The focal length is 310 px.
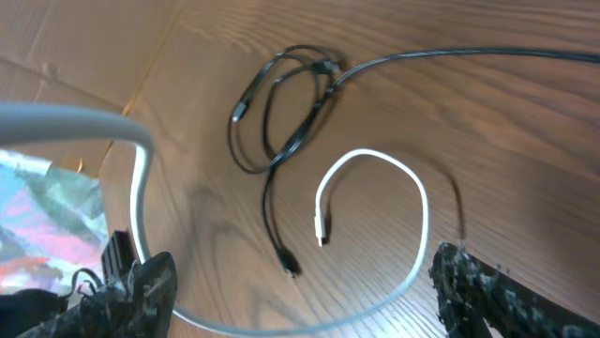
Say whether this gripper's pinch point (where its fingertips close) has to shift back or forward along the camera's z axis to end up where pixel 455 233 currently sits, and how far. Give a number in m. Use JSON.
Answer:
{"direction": "forward", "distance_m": 0.098}

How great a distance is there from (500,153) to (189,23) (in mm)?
667

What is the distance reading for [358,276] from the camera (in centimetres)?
22.7

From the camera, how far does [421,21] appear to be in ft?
0.845

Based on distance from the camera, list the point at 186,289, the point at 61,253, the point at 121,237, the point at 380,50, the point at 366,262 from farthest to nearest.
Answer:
the point at 61,253 > the point at 121,237 > the point at 186,289 > the point at 380,50 > the point at 366,262

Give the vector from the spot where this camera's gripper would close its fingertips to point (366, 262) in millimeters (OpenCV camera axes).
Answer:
(52, 36, 132)

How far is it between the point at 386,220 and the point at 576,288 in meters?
0.107

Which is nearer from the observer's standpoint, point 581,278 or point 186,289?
point 581,278

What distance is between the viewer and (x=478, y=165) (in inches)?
7.66

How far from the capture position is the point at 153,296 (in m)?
0.083

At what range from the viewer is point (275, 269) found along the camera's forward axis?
0.285 meters

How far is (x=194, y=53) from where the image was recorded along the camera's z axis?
58.5 centimetres

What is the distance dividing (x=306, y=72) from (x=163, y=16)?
0.578m

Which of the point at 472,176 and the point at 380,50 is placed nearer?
the point at 472,176

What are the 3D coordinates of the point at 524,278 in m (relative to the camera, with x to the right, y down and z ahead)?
(0.123, 0.060, 0.163)

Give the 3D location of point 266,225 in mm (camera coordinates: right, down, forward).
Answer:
(-30, 58, 303)

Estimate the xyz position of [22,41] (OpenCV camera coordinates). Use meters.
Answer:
(-0.577, -0.265, 0.636)

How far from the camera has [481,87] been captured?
20.8cm

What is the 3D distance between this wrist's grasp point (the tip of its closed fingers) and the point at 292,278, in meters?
0.184

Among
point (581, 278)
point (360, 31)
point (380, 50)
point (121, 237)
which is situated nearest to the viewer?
point (581, 278)

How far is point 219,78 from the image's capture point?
0.481 meters

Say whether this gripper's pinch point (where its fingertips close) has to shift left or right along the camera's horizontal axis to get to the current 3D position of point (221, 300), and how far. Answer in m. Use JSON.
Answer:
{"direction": "left", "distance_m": 0.080}

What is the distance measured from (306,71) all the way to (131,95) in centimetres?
62.5

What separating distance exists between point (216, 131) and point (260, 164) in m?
0.126

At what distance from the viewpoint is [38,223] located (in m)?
0.808

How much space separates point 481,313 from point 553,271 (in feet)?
0.400

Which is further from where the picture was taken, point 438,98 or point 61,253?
point 61,253
